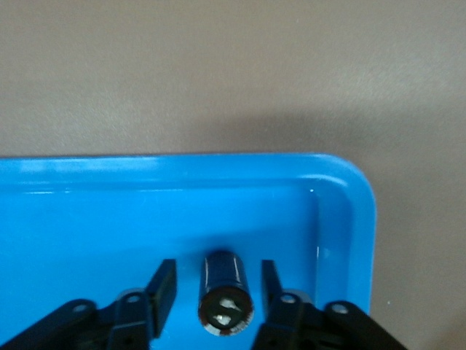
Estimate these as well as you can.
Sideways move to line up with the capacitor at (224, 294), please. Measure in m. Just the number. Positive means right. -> 0.005
